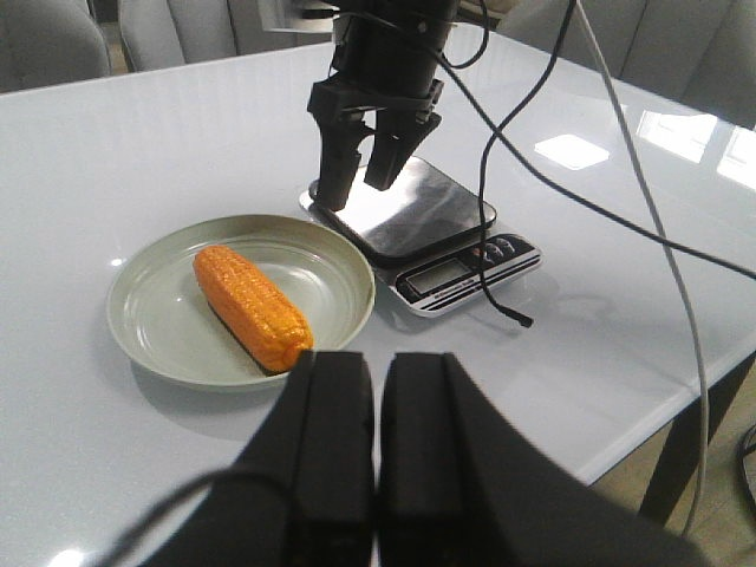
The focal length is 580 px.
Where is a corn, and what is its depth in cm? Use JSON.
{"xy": [274, 331], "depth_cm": 38.6}
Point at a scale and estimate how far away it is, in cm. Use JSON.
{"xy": [416, 229], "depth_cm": 50.2}
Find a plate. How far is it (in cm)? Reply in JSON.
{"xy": [163, 324], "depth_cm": 43.4}
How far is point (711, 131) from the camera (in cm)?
79.6
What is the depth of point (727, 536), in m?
1.134
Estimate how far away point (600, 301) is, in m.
0.498
